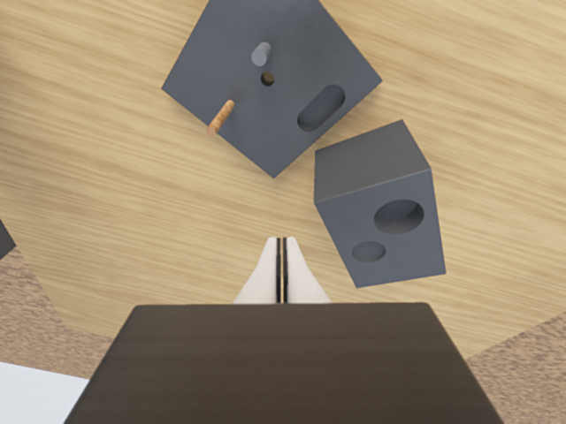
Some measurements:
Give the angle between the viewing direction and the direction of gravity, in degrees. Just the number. 42
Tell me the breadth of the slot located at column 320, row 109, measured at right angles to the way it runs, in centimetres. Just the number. 2
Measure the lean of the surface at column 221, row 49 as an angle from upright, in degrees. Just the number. 90
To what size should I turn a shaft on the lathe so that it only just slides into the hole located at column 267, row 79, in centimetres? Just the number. 1
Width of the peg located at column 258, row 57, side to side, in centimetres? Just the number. 1
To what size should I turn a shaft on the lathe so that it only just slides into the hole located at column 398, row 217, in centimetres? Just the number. 3
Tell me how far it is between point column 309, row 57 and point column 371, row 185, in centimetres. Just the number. 9
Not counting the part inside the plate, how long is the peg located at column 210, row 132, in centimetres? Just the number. 5
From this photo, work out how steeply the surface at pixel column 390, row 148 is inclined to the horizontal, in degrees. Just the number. 90
